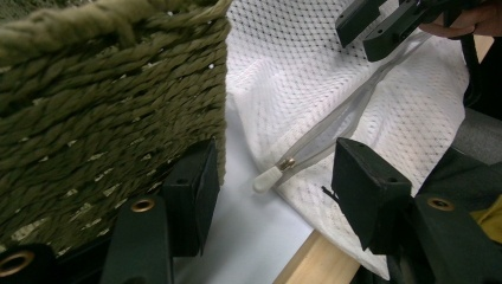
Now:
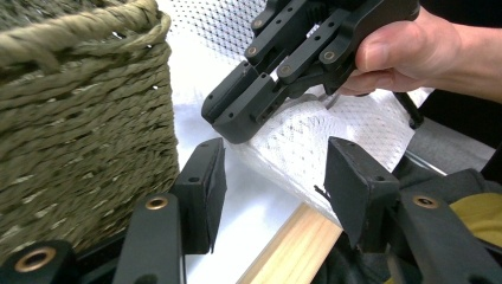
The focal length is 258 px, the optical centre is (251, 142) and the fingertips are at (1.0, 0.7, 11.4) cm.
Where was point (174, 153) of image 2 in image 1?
[223, 136]
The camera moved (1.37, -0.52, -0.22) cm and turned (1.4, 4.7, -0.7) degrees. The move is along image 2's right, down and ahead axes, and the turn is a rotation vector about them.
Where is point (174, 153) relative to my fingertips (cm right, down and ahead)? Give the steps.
Match in image 1: (223, 136)
Lens distortion: small
With the camera's turn undone = (223, 136) rotated by (-1.4, -4.7, 0.7) degrees = (201, 142)
Shift in x = 201 - 174 = 27 px
Pixels from centre = 201 - 251 = -50 px
Depth = (focal length × move right - pixels from centre × move ahead) / shift = (258 × 1.37 - (-50) × (-0.22)) / 27 = (353.46 - 11) / 27 = 342.46 / 27 = 12.7 cm
Right of the camera = (x - centre x) × depth / focal length = (174 - 251) × 12.7 / 258 = -3.8 cm
Down from the camera = (y - centre y) × depth / focal length = (153 - 142) × 12.7 / 258 = 0.5 cm
From the fingertips = (right, down, depth) - fingertips = (-3.8, 0.5, 12.7) - (1.0, 0.7, 11.4) = (-4.8, -0.2, 1.3) cm
Would closing now pinch that exact spot? maybe
